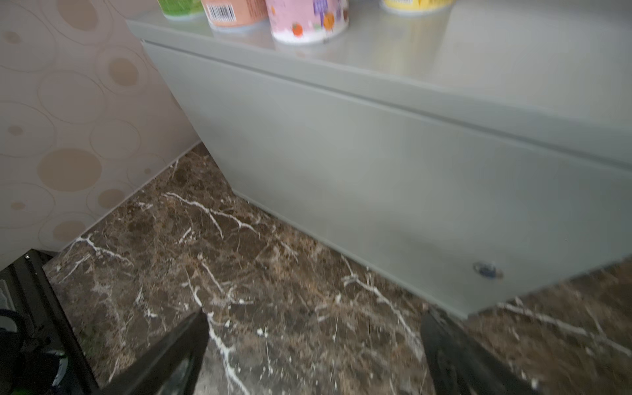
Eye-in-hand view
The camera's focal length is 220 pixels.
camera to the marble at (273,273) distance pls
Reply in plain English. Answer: Close to 44.1 centimeters.
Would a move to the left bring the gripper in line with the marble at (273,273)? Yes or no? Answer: yes
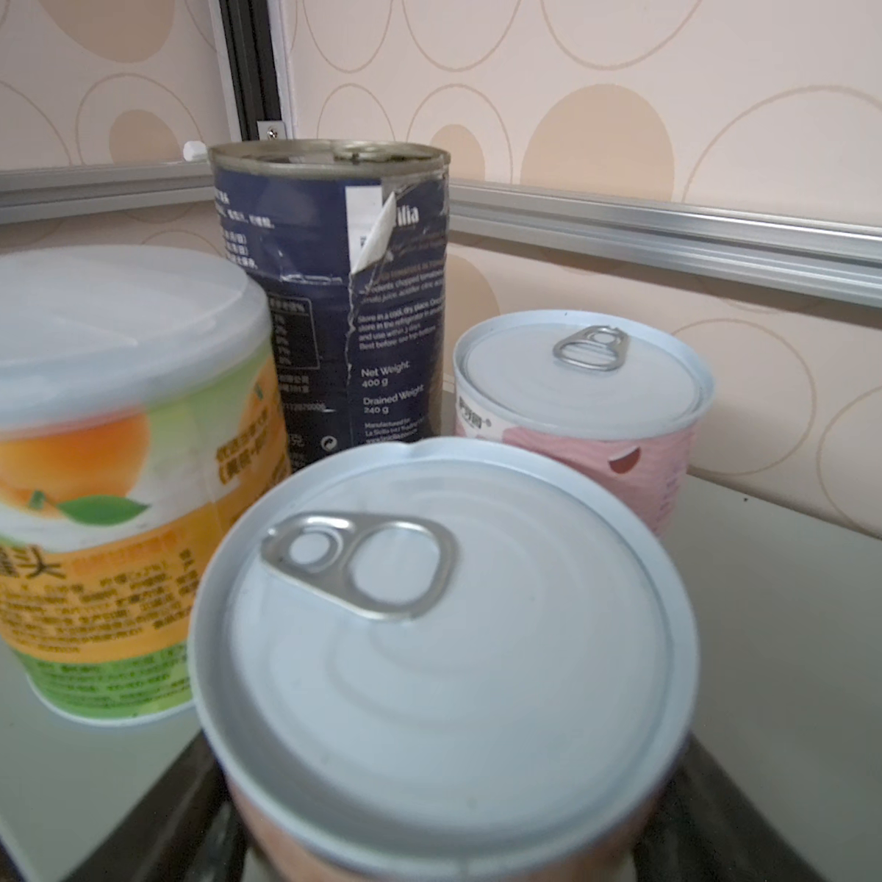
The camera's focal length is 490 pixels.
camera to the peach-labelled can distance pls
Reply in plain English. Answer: Close to 6.8 centimeters.
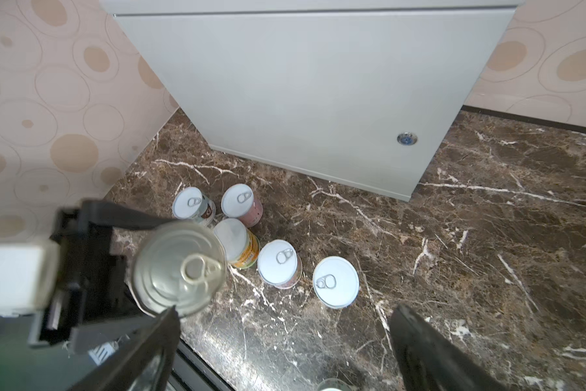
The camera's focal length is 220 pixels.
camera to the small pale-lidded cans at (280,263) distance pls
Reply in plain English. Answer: Close to 39.7 centimeters.
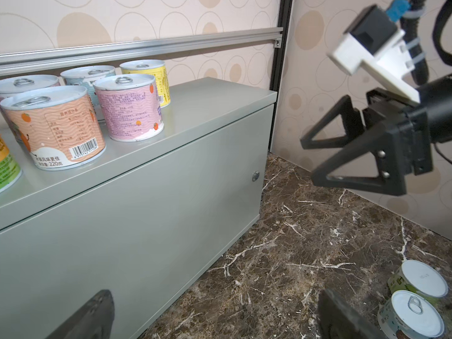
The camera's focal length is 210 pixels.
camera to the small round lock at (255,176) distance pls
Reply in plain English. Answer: Close to 51.0 centimeters.
